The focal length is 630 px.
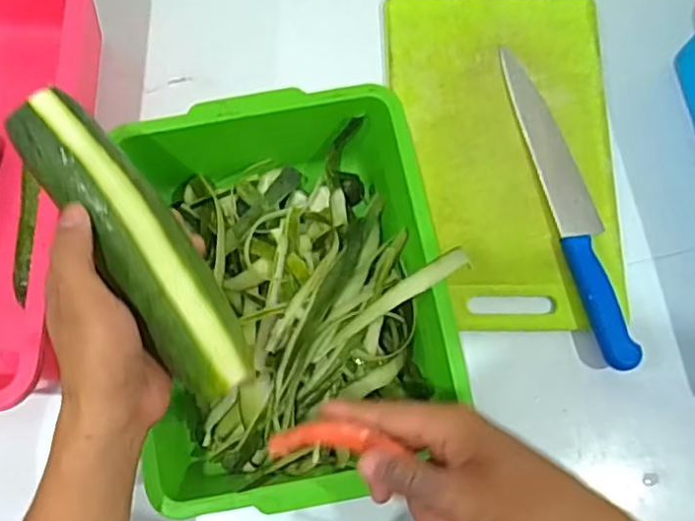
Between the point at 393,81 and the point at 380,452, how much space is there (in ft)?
1.283

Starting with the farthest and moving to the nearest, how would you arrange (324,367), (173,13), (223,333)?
(173,13), (324,367), (223,333)

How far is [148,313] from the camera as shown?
0.347m

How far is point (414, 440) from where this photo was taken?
1.176ft

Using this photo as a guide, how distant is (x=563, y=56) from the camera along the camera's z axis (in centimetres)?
64.4

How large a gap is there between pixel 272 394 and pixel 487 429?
194 millimetres

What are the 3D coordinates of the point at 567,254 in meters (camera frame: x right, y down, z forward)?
(0.192, -0.004, 0.580)

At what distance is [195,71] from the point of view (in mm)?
599

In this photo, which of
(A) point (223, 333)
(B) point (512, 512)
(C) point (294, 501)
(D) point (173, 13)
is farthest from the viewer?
(D) point (173, 13)

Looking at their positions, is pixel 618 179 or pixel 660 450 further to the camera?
pixel 618 179

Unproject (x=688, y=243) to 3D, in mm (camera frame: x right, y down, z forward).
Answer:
(328, -14, 649)

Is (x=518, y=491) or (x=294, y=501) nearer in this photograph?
(x=518, y=491)

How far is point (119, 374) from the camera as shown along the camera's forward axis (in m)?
0.321

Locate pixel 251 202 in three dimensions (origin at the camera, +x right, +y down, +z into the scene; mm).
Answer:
(-83, -49, 539)

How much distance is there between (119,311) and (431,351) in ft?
0.796

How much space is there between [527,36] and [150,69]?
0.366 m

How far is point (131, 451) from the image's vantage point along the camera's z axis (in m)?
0.338

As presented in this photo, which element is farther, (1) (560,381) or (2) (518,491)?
(1) (560,381)

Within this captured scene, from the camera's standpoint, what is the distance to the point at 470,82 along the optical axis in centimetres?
62.7

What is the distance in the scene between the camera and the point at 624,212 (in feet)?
2.003

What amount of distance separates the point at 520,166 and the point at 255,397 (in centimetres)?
32.0

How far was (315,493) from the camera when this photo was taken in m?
0.423

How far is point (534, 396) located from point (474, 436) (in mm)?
242
